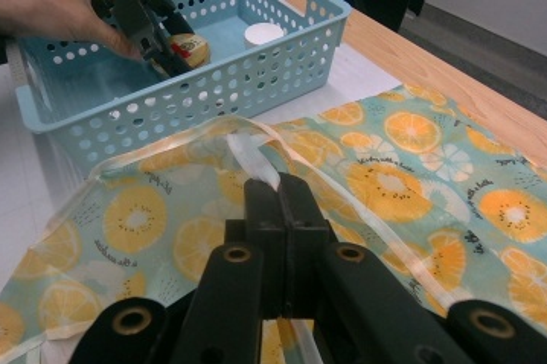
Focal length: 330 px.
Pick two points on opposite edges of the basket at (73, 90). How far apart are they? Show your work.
True span: about 28.2 cm
Opposite edges: (22, 113), (341, 37)
Span in the image = sqrt((341 - 22)^2 + (113 - 37)^2) = 328 px
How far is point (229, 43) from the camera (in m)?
0.43
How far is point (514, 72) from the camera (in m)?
1.33
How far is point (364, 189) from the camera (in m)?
0.27
